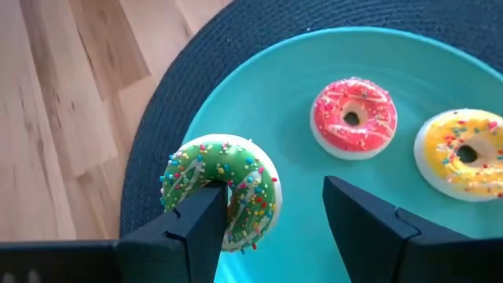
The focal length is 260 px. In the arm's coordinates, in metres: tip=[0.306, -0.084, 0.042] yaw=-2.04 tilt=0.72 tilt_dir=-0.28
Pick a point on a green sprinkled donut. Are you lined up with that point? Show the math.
Green sprinkled donut: at (251, 177)
Going straight down, the gripper lands at: (281, 185)
Gap right in the image ≈ -0.010 m
Gap up in the image ≈ 0.002 m
Image right, in the arm's axes = (cos(yaw), sin(yaw)) = (cos(-2.04), sin(-2.04)) = (-0.452, -0.892)
Image up, in the arm's axes = (-sin(yaw), cos(yaw)) = (0.892, -0.452)
Move = gap right * image right + gap up * image up = -0.010 * (-0.452, -0.892) + 0.002 * (0.892, -0.452) = (0.006, 0.008) m
Target = tip + move = (0.306, -0.084) + (0.006, 0.008) = (0.312, -0.076) m
Length of the move = sqrt(0.006^2 + 0.008^2) = 0.010 m
Lined up (within 0.02 m)? 0.010 < 0.02, so yes
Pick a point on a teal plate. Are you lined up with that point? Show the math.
Teal plate: at (299, 71)
Going straight down, the gripper lands at: (281, 185)
Gap right in the image ≈ 0.012 m
Gap up in the image ≈ 0.082 m
Image right, in the arm's axes = (cos(yaw), sin(yaw)) = (cos(-2.04), sin(-2.04)) = (-0.452, -0.892)
Image up, in the arm's axes = (-sin(yaw), cos(yaw)) = (0.892, -0.452)
Move = gap right * image right + gap up * image up = 0.012 * (-0.452, -0.892) + 0.082 * (0.892, -0.452) = (0.068, -0.048) m
Target = tip + move = (0.306, -0.084) + (0.068, -0.048) = (0.374, -0.132) m
Length of the move = sqrt(0.068^2 + (-0.048)^2) = 0.083 m
Lined up (within 0.02 m)? 0.083 >= 0.02, so no
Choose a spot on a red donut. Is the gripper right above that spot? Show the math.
Red donut: at (354, 118)
Going straight down, the gripper lands at: (281, 185)
Gap right in the image ≈ 0.044 m
Gap up in the image ≈ 0.049 m
Image right, in the arm's axes = (cos(yaw), sin(yaw)) = (cos(-2.04), sin(-2.04)) = (-0.452, -0.892)
Image up, in the arm's axes = (-sin(yaw), cos(yaw)) = (0.892, -0.452)
Move = gap right * image right + gap up * image up = 0.044 * (-0.452, -0.892) + 0.049 * (0.892, -0.452) = (0.024, -0.061) m
Target = tip + move = (0.306, -0.084) + (0.024, -0.061) = (0.330, -0.145) m
Length of the move = sqrt(0.024^2 + (-0.061)^2) = 0.066 m
Lined up (within 0.02 m)? 0.066 >= 0.02, so no
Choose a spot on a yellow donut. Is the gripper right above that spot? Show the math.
Yellow donut: at (466, 153)
Going straight down, the gripper lands at: (281, 185)
Gap right in the image ≈ 0.104 m
Gap up in the image ≈ 0.025 m
Image right, in the arm's axes = (cos(yaw), sin(yaw)) = (cos(-2.04), sin(-2.04)) = (-0.452, -0.892)
Image up, in the arm's axes = (-sin(yaw), cos(yaw)) = (0.892, -0.452)
Move = gap right * image right + gap up * image up = 0.104 * (-0.452, -0.892) + 0.025 * (0.892, -0.452) = (-0.025, -0.104) m
Target = tip + move = (0.306, -0.084) + (-0.025, -0.104) = (0.281, -0.188) m
Length of the move = sqrt((-0.025)^2 + (-0.104)^2) = 0.107 m
Lined up (within 0.02 m)? 0.107 >= 0.02, so no
